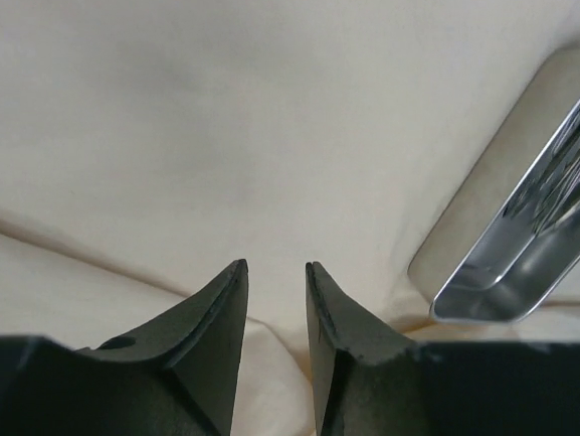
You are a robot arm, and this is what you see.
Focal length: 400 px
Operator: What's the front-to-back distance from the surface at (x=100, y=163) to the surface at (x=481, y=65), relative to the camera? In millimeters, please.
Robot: 52
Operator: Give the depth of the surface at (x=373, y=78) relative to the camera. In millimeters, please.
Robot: 237
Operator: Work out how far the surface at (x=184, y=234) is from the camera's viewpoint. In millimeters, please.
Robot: 250
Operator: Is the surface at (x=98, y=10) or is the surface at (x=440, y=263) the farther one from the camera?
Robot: surface at (x=440, y=263)
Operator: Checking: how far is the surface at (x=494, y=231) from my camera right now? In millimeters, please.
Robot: 369
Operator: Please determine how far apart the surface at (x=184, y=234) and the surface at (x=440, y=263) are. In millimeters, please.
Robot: 206
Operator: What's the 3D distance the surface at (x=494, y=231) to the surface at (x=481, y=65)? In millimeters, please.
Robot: 170
